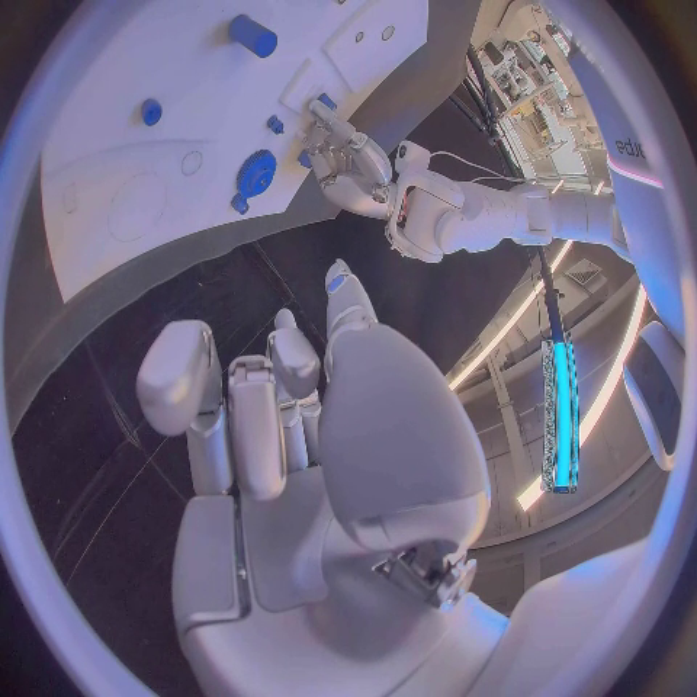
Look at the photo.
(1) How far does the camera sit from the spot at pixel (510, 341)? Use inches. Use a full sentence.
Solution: The estimated depth of the spot at pixel (510, 341) from the camera is 101.2 inches.
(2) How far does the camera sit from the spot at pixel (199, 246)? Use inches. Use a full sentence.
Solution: The estimated depth of the spot at pixel (199, 246) from the camera is 9.3 inches.
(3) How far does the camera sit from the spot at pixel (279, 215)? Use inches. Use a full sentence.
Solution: The estimated depth of the spot at pixel (279, 215) from the camera is 15.4 inches.
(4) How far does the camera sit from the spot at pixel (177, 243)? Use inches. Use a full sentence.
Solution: The estimated depth of the spot at pixel (177, 243) from the camera is 7.4 inches.
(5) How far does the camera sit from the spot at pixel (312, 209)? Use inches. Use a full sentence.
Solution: The estimated depth of the spot at pixel (312, 209) from the camera is 20.5 inches.
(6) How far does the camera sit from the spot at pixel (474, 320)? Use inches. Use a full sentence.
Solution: The estimated depth of the spot at pixel (474, 320) from the camera is 46.0 inches.
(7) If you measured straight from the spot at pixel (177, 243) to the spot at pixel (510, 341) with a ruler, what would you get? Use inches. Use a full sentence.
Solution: The vector from the spot at pixel (177, 243) to the spot at pixel (510, 341) has a length of 151.4 inches.
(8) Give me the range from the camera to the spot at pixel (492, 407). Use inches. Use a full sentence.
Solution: The spot at pixel (492, 407) has a depth from the camera of 93.2 inches.
